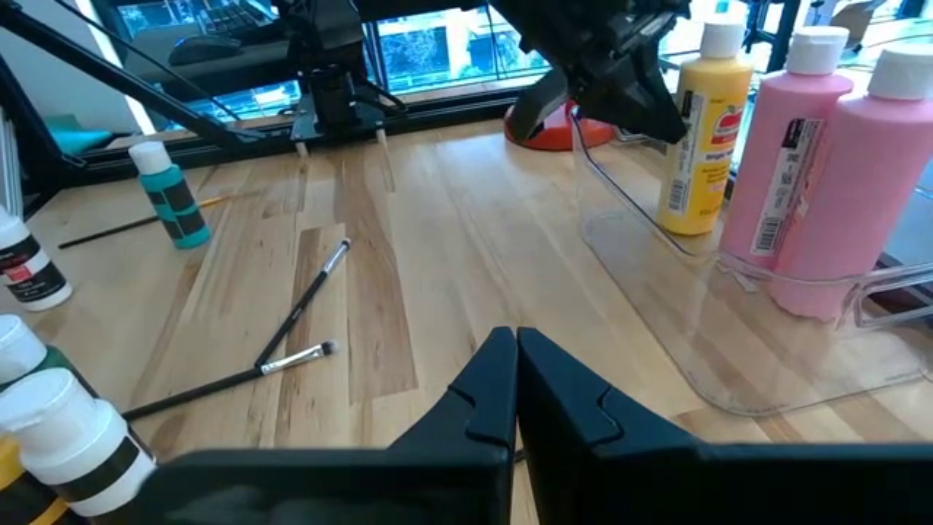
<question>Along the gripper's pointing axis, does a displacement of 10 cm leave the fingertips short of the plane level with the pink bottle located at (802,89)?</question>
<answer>yes</answer>
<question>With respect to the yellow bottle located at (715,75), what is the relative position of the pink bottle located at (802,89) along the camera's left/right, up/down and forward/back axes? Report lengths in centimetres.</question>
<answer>3 to the right, 3 down, 5 back</answer>
